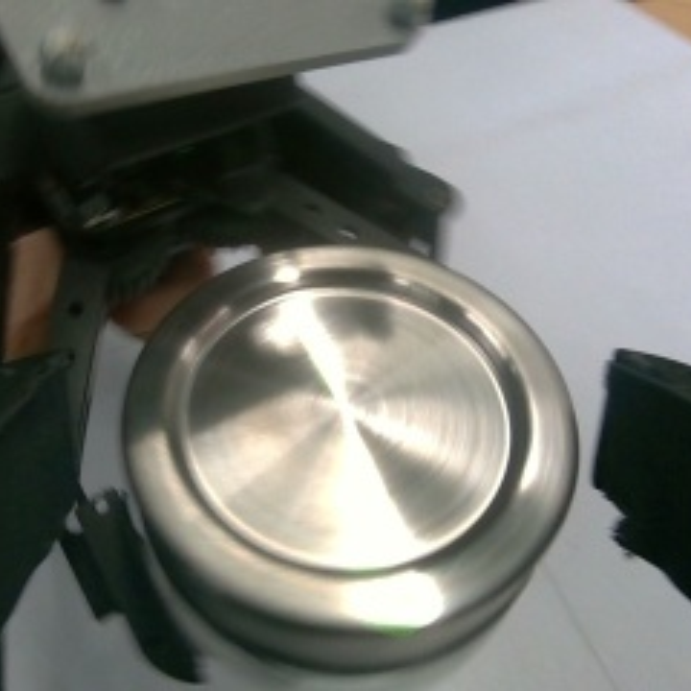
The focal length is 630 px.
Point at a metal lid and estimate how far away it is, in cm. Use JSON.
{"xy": [349, 416], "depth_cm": 9.8}
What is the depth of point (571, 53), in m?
0.456
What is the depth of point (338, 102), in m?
0.438
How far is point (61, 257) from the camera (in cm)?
12.8
